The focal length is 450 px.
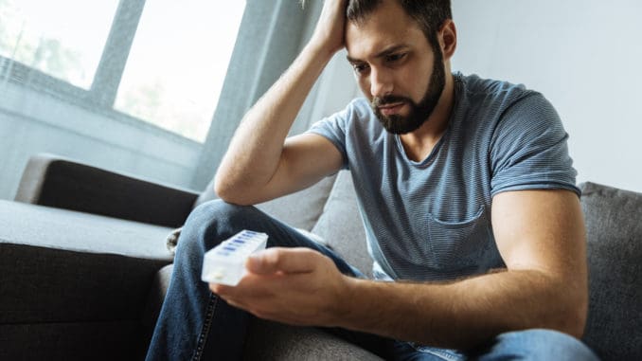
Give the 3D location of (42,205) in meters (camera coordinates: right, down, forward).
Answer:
(-0.87, 0.08, 1.42)

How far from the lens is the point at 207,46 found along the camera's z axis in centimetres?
220

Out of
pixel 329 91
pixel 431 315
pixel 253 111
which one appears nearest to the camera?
pixel 431 315

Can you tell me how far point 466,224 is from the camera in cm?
87

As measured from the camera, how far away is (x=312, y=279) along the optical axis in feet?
1.71

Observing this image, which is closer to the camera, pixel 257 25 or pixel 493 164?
pixel 493 164

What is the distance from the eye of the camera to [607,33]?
62.8 inches

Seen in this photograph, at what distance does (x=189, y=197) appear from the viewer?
183 centimetres

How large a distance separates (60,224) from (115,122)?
35.3 inches

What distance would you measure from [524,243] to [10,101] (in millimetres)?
1772

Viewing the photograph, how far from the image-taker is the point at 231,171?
3.14 feet

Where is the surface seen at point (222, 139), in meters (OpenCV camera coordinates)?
(-0.50, -0.21, 2.30)

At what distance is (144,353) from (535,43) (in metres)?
1.72

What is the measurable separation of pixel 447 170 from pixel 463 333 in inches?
16.4

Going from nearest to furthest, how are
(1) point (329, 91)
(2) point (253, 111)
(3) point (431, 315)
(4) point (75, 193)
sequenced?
(3) point (431, 315) → (2) point (253, 111) → (4) point (75, 193) → (1) point (329, 91)

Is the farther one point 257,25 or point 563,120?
point 257,25

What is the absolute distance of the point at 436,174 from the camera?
3.06 ft

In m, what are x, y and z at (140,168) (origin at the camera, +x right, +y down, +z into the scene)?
(-0.82, -0.06, 2.05)

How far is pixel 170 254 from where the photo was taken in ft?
3.89

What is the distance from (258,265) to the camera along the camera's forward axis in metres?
0.49

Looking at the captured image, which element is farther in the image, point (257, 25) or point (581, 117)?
point (257, 25)

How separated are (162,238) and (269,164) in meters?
0.60

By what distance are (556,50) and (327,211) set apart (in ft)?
3.48
